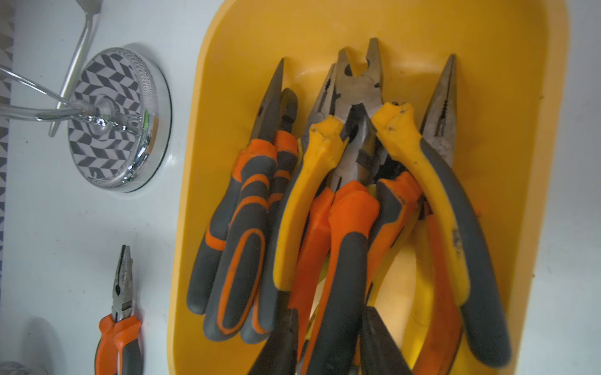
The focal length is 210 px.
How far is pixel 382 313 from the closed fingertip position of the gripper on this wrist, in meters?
0.076

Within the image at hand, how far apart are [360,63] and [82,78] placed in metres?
0.312

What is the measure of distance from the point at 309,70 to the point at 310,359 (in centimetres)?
16.9

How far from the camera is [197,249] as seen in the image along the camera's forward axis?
13.1 centimetres

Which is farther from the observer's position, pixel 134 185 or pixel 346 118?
pixel 134 185

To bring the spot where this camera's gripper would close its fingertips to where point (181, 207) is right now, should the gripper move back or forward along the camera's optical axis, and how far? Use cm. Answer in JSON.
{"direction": "forward", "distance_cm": 3.1}

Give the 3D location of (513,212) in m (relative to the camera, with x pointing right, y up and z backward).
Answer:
(0.079, -0.007, -0.082)

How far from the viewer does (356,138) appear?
113mm

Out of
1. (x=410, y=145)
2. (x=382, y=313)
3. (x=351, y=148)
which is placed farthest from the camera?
(x=382, y=313)

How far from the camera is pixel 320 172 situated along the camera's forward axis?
10.3cm

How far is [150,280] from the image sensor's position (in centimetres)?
23.9

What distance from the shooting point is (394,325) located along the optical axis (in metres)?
0.146

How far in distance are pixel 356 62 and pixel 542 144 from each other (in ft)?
0.363

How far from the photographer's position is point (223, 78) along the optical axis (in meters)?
0.133

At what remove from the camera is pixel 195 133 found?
125mm

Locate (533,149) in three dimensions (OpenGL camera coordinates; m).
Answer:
(0.082, 0.015, -0.077)

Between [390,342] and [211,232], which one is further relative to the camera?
[211,232]

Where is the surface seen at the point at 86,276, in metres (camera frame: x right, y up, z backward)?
(-0.301, -0.103, -0.282)

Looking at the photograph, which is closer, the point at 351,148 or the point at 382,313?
the point at 351,148

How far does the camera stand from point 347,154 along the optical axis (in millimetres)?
110

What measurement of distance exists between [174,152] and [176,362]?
19.3 centimetres

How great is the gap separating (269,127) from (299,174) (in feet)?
0.157

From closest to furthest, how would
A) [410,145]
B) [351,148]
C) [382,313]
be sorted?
1. [410,145]
2. [351,148]
3. [382,313]

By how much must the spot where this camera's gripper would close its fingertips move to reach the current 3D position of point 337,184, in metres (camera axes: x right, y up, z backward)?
(0.009, 0.055, -0.013)

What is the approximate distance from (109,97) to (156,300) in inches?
8.59

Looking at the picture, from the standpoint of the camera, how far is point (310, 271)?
3.97 inches

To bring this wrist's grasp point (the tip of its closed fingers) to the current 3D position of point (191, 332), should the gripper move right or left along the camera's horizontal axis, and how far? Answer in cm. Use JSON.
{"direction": "left", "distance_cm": 7.7}
